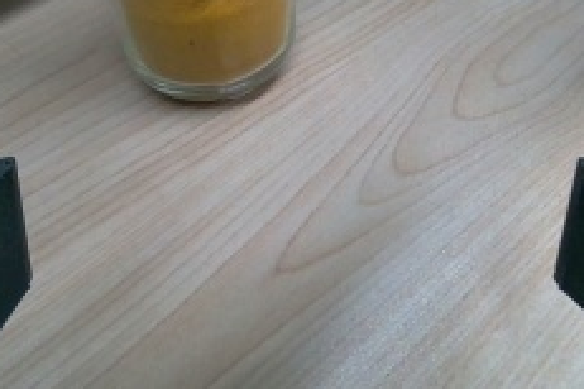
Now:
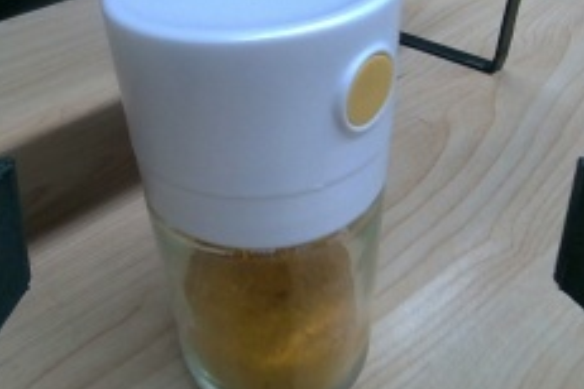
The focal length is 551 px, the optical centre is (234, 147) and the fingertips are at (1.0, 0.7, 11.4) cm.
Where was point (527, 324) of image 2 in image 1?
[449, 23]
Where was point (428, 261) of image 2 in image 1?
out of view
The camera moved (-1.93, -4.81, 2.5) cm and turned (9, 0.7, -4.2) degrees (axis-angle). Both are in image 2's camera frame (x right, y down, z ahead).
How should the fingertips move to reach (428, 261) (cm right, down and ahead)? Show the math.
Match in image 1: out of view, so can't triangulate
Depth by eye ~ 27.9 cm
Right of the camera = (x - centre x) * depth / focal length = (428 - 234) * 27.9 / 551 = 9.8 cm
Down from the camera = (y - centre y) * depth / focal length = (261 - 147) * 27.9 / 551 = 5.8 cm
From the fingertips = (right, down, depth) - fingertips = (9.8, 5.8, 27.9) - (1.0, 0.7, 11.4) = (8.8, 5.1, 16.5) cm
Would closing now pinch that exact spot? no
